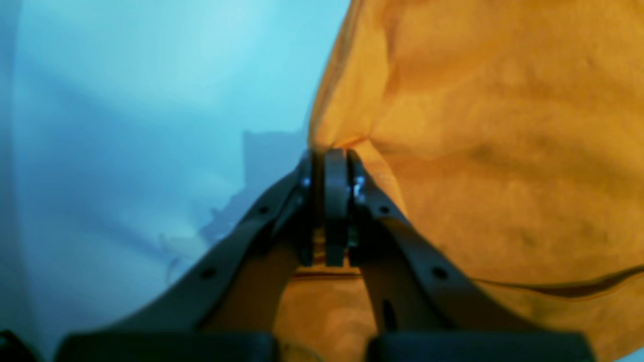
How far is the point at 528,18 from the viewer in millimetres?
137

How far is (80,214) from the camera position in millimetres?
210

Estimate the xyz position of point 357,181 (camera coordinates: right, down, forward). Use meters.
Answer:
(0.011, -0.001, 0.097)

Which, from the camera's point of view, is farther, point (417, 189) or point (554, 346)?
point (417, 189)

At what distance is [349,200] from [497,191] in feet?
0.36

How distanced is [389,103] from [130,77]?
152 mm

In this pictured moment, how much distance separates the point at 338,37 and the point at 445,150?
0.265 ft

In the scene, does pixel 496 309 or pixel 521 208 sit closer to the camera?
pixel 496 309

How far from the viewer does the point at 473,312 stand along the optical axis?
0.05 metres

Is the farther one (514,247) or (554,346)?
(514,247)

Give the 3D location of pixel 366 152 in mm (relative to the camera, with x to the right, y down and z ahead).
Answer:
(20, -17, 142)

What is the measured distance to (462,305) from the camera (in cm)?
5.4

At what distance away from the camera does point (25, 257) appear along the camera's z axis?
246mm

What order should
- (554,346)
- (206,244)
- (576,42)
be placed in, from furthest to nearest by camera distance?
(206,244) → (576,42) → (554,346)

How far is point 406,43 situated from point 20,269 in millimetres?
384

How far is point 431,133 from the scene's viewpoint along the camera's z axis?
0.15 meters

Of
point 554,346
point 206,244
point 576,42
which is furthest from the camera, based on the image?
point 206,244

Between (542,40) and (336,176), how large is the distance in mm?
133

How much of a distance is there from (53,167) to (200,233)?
12.1 cm

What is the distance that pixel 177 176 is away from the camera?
7.06 inches

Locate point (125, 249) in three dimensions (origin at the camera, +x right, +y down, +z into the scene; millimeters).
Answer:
(-160, 52, 214)

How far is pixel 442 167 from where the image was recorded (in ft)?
0.50

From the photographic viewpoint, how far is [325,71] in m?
0.14
